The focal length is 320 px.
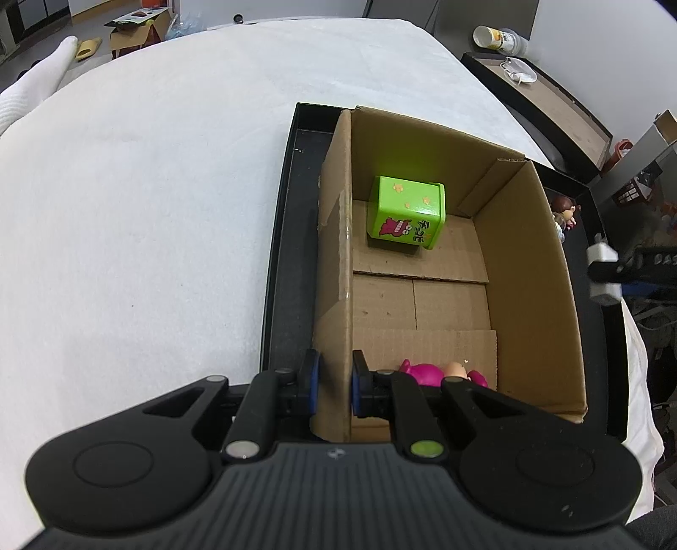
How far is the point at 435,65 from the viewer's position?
41.9 centimetres

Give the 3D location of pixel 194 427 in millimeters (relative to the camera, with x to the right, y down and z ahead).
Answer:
(-33, 33, 62)

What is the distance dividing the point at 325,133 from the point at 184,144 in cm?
14.7

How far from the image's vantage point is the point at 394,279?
24.6 cm

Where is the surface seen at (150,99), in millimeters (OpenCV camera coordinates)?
(-229, -226, 288)

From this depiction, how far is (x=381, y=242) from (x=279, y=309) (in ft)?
0.319

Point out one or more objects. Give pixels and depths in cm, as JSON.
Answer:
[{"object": "white cloth-covered table", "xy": [148, 191], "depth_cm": 24.5}, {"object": "shallow black tray", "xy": [288, 237], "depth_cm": 25.0}, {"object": "glossy lime-green plastic cube", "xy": [406, 214], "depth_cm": 21.1}, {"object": "open brown cardboard box", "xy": [337, 271], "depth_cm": 15.2}]

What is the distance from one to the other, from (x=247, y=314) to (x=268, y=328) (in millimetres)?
26

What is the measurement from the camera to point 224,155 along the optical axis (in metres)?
0.272

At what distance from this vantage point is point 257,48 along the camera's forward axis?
0.355 m

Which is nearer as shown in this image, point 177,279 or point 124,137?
point 177,279

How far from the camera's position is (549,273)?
187 mm

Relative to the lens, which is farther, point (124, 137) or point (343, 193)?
point (124, 137)

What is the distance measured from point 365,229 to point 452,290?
0.292 ft

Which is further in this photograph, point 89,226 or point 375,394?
point 89,226

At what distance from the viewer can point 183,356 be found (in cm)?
20.1

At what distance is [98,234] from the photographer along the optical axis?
220 mm

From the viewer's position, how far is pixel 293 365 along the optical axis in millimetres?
213
